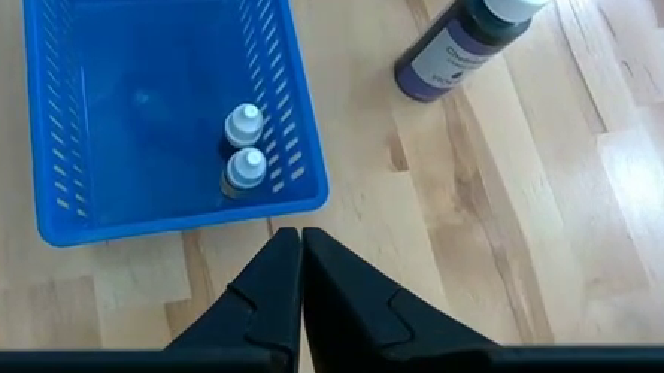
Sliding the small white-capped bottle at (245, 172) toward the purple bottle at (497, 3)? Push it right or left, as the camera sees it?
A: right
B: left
A: right
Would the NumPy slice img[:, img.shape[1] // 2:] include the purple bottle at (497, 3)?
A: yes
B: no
A: yes
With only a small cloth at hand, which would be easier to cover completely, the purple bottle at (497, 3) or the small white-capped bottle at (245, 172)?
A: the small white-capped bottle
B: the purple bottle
A: the small white-capped bottle
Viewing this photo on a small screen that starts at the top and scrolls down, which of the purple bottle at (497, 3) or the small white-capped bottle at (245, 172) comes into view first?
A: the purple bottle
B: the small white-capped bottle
A: the purple bottle
